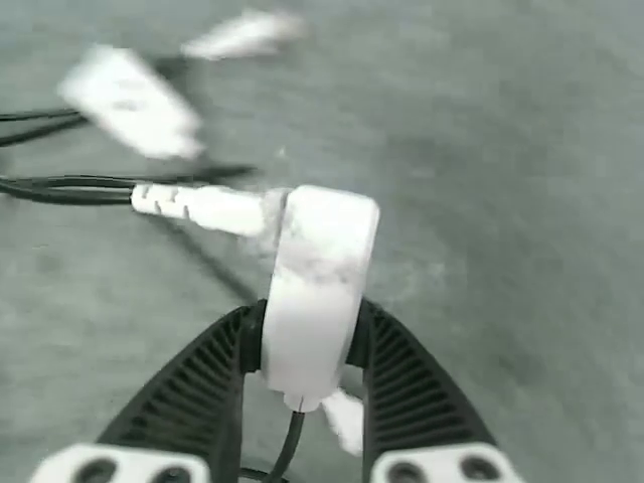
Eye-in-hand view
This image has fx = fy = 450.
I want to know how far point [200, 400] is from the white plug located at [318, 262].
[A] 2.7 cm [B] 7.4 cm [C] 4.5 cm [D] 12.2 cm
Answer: [C]
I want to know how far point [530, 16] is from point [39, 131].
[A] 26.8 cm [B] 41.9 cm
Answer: [A]
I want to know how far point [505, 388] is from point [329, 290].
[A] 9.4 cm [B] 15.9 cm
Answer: [B]
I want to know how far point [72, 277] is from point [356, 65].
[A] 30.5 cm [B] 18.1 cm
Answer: [B]
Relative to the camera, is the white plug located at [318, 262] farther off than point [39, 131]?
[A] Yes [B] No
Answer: [B]
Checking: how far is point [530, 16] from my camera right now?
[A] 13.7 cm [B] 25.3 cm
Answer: [B]
